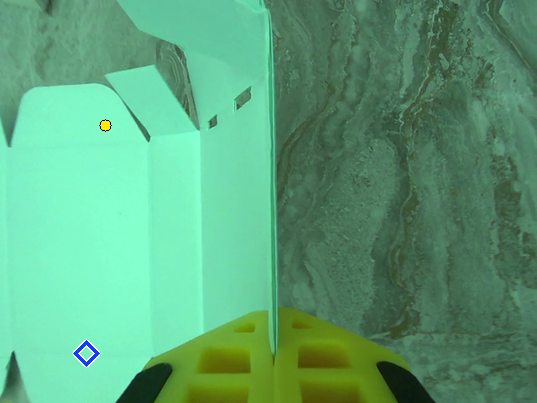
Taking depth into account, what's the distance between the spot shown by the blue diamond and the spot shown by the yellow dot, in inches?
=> 6.5
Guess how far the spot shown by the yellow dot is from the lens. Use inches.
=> 9.5
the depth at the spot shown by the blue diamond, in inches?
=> 9.0
